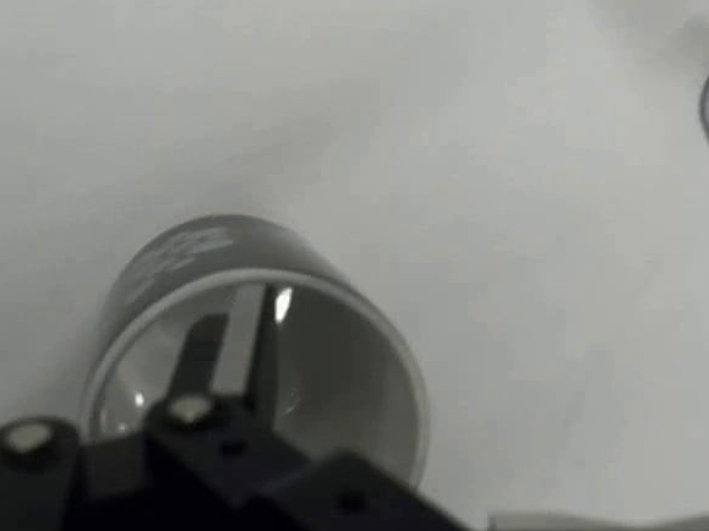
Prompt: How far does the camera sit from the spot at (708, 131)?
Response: ~34.6 cm

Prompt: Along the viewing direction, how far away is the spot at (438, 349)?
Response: ~33.6 cm

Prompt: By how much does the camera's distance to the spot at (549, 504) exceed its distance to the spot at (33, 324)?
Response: ~4.8 cm

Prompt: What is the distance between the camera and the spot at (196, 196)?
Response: ~31.0 cm

